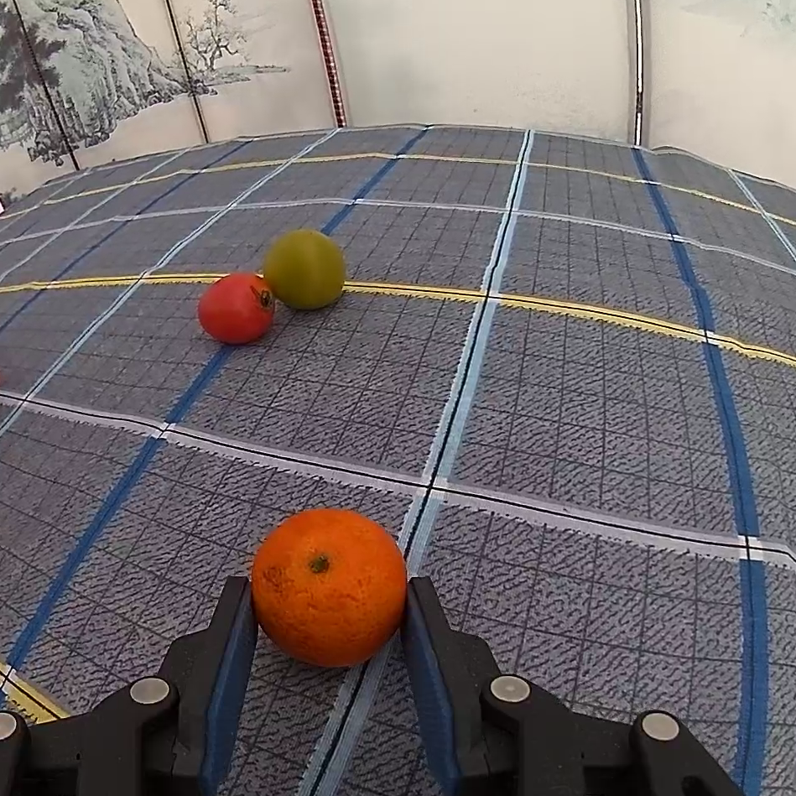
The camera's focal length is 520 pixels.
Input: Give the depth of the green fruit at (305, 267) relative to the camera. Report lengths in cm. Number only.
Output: 21.3
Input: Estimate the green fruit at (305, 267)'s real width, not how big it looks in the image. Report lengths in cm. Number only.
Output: 3.6
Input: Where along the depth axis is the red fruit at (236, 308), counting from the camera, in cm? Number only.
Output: 20.7
